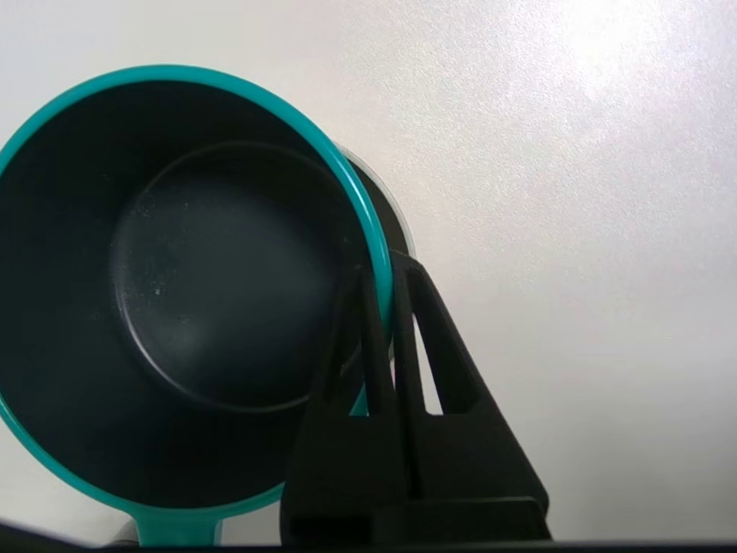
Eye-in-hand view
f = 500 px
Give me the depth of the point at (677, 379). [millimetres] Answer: 225
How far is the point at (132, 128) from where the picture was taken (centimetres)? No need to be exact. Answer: 14
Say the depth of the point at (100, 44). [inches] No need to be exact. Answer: 9
